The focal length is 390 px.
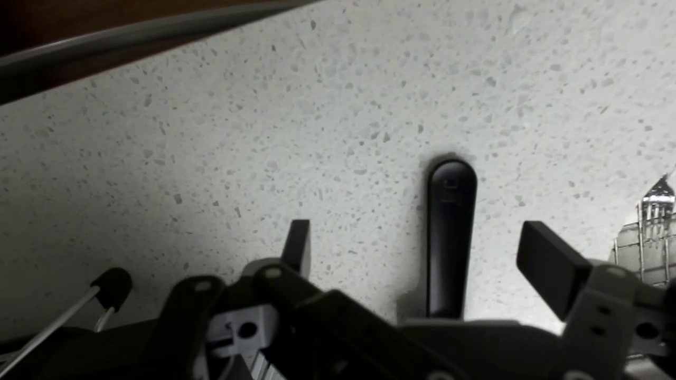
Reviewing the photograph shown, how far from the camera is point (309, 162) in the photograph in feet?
0.641

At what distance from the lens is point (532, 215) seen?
20.0 centimetres

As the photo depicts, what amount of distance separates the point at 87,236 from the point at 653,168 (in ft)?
0.977

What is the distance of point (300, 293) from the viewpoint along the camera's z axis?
0.103 meters

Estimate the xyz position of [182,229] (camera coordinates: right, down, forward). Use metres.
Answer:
(-0.087, 0.021, 0.213)

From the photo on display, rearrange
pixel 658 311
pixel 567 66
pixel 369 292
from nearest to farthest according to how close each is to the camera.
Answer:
1. pixel 658 311
2. pixel 567 66
3. pixel 369 292

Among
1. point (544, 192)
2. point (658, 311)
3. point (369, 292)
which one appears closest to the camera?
point (658, 311)

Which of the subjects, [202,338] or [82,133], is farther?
[82,133]

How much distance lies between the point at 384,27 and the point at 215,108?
8.8 centimetres

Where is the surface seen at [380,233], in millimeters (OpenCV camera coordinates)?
(21, 23, 208)

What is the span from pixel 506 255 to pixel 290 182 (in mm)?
122

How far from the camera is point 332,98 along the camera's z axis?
184 millimetres

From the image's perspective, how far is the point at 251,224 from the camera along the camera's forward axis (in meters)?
0.210

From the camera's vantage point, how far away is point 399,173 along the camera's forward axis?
0.640 feet

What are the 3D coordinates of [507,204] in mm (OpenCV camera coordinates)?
(85, 7, 198)

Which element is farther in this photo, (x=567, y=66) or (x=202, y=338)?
(x=567, y=66)

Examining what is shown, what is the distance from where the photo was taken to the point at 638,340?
0.372 ft

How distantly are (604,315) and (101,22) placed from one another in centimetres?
21.9

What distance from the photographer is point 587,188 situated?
19.3 centimetres

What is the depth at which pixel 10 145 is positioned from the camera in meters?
0.200

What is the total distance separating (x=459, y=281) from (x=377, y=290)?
0.155ft

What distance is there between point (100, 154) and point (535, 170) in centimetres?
22.0
